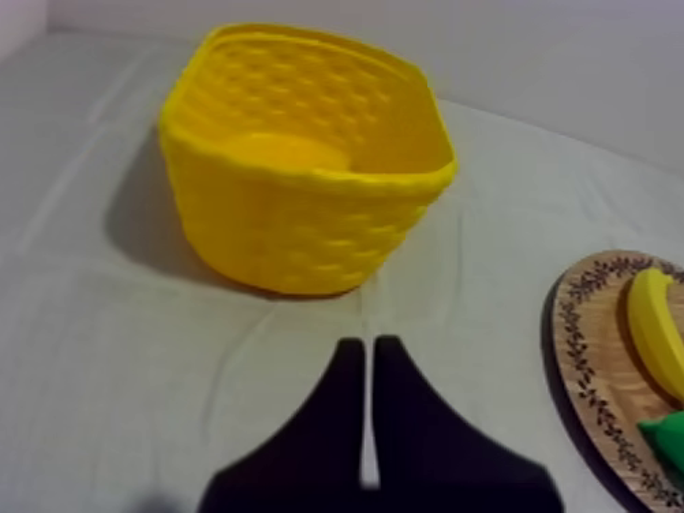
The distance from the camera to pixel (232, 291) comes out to 37.1 centimetres.
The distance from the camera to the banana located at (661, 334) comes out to 38.2 centimetres.
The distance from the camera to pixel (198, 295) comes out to 35.9 centimetres.
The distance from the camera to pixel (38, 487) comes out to 23.0 centimetres.
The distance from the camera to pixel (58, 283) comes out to 33.5 centimetres.
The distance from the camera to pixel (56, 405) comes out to 27.0 centimetres.
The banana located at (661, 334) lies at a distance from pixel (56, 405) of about 45.1 centimetres.
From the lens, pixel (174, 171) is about 31.9 centimetres away.
